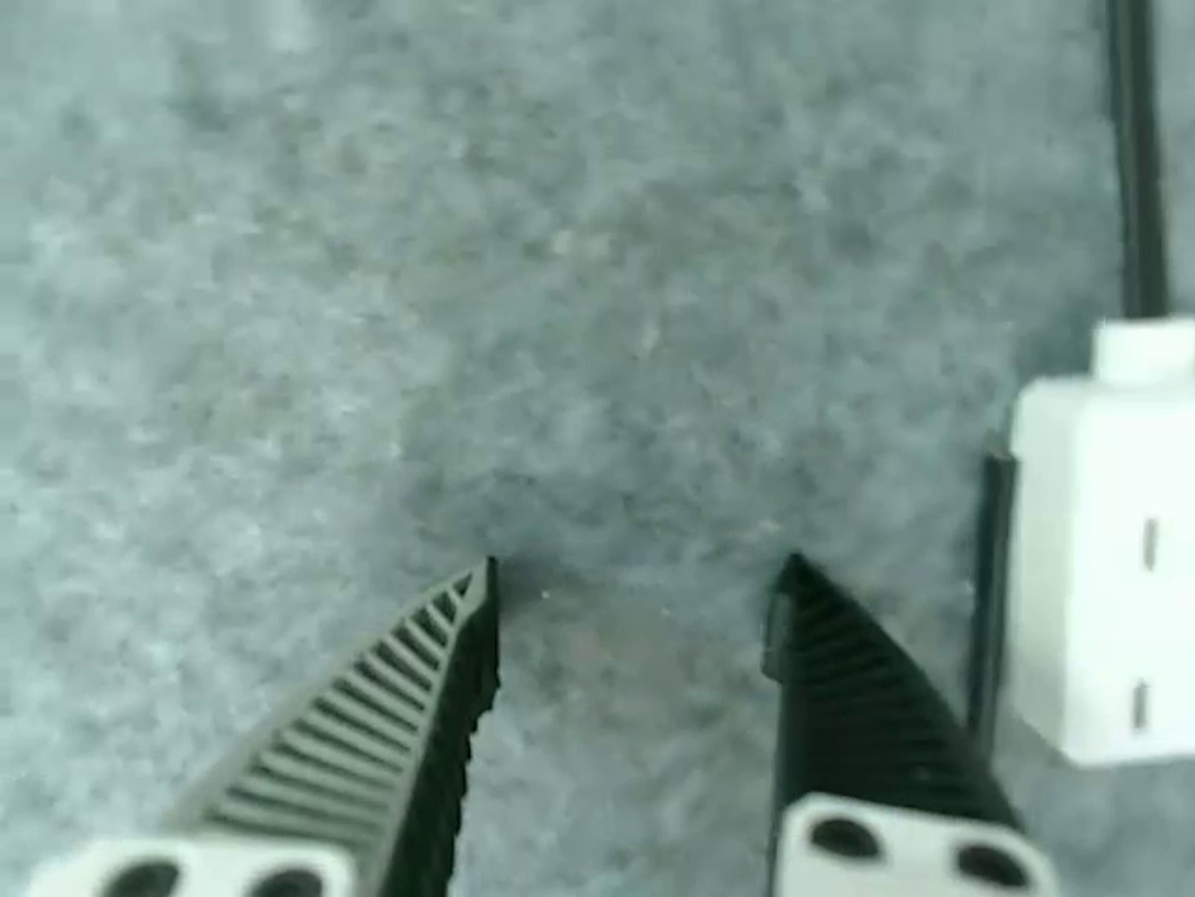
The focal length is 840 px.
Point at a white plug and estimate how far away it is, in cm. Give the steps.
Pixel: (1102, 552)
Endpoints: (1100, 327), (1100, 763)
Apparent span = 763 - 327 = 436 px
Actual span ≈ 5.5 cm
Depth = focal length × actual span / apparent span = 840 × 5.5 / 436 = 10.6 cm
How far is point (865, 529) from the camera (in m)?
0.12
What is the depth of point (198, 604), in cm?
11.8
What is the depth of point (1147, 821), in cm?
13.2
